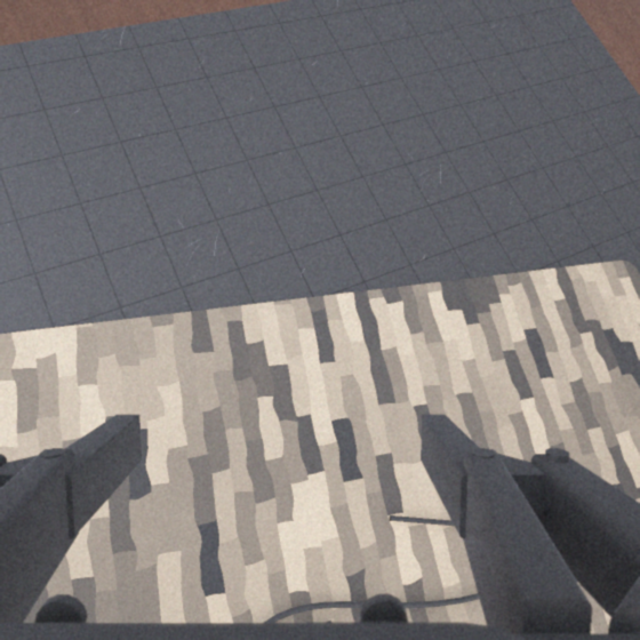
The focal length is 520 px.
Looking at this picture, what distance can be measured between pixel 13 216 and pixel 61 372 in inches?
3.95

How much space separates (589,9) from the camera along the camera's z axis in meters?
1.598

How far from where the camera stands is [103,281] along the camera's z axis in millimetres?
299

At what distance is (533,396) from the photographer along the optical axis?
330 millimetres

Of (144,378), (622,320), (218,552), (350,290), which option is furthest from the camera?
(622,320)

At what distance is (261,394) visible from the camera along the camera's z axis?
0.294 m

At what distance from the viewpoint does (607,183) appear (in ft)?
1.346

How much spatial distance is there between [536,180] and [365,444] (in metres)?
0.248

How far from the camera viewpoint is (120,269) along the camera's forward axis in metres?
0.304

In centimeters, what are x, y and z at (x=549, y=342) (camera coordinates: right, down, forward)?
(15.4, 1.5, 34.6)

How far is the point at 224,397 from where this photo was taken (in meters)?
0.289

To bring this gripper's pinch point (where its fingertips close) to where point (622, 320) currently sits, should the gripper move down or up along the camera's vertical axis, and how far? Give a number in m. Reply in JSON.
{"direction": "up", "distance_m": 0.032}

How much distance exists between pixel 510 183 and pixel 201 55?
9.64 inches

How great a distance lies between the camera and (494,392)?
325 mm

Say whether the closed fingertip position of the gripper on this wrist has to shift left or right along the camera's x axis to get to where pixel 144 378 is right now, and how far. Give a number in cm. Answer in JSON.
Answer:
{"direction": "left", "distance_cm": 8.6}

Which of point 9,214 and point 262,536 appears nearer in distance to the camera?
point 262,536

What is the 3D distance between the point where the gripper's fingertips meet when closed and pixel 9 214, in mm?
252

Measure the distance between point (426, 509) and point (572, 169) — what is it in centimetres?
28.9

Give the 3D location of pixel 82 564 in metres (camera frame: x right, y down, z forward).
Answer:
(-0.114, 0.117, 0.248)

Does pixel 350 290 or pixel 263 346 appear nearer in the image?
pixel 263 346

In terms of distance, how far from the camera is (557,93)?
43.4 cm

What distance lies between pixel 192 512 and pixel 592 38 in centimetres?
51.5

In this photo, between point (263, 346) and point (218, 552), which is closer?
point (218, 552)

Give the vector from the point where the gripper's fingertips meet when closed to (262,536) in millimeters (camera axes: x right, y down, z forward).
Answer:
(-20, 81, 128)

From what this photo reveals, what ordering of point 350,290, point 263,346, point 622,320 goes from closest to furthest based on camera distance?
point 263,346 < point 350,290 < point 622,320

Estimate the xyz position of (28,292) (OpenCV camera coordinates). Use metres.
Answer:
(-0.163, -0.016, 0.288)

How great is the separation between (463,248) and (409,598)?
22.2 centimetres
